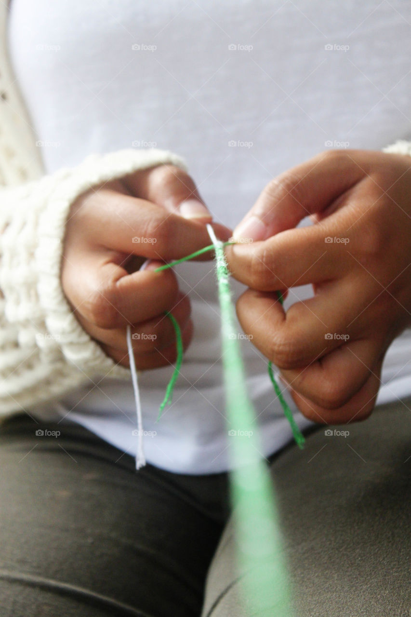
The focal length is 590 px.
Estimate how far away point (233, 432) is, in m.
0.27
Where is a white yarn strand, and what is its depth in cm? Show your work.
Position in the image: (137, 392)
Endpoints: (139, 468), (142, 264)
Span in pixels = sqrt((142 - 139)^2 + (468 - 264)^2) = 204 px
Actual span: about 8.0 cm
Depth = focal length * actual span / span in pixels = 590 * 8.0 / 204 = 23.1 cm
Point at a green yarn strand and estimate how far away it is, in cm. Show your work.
Position in the image: (283, 401)
Endpoints: (277, 291), (300, 448)
Span in pixels = sqrt((300 - 277)^2 + (448 - 291)^2) = 159 px
Actual span: about 6.6 cm
Depth = focal length * actual span / span in pixels = 590 * 6.6 / 159 = 24.5 cm
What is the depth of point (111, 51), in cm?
26.6
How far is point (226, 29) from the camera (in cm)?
25.6
